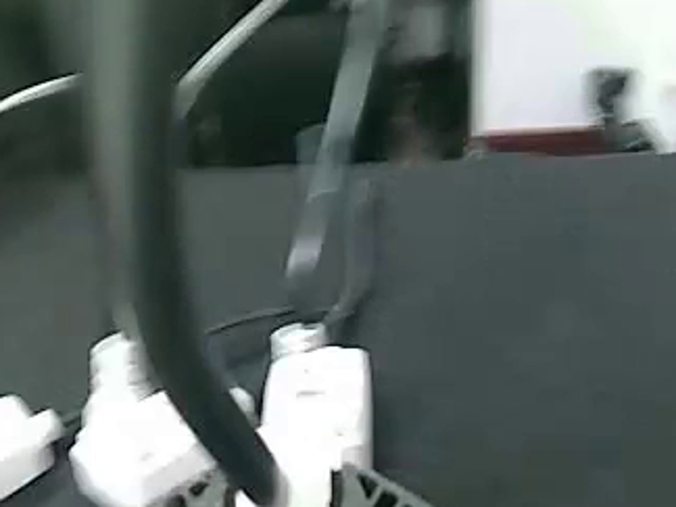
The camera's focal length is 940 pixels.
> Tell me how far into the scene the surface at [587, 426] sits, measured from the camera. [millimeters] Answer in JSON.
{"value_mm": 300}
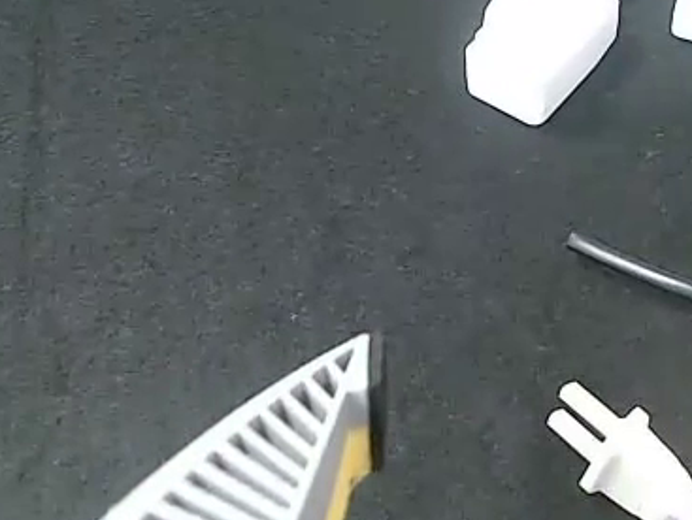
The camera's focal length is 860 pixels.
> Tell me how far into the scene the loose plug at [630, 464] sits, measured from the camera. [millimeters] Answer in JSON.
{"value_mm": 185}
